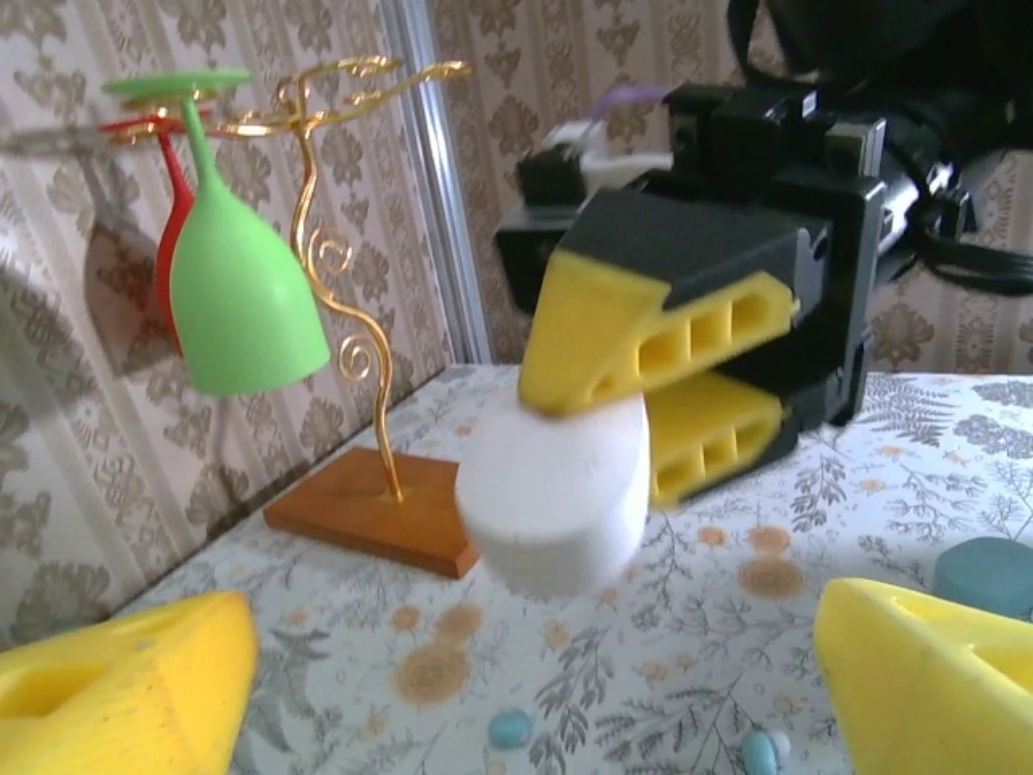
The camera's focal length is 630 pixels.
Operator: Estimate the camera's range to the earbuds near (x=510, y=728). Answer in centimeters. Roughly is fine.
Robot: Estimated at 32 cm.
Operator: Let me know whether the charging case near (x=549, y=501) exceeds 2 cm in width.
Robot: Yep
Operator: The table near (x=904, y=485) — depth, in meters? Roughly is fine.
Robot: It's 0.47 m away.
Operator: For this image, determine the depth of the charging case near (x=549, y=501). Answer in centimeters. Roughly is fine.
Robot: The camera is 12 cm from the charging case near (x=549, y=501).
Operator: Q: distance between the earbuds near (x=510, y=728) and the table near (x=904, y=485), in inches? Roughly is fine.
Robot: Somewhere around 14 in.
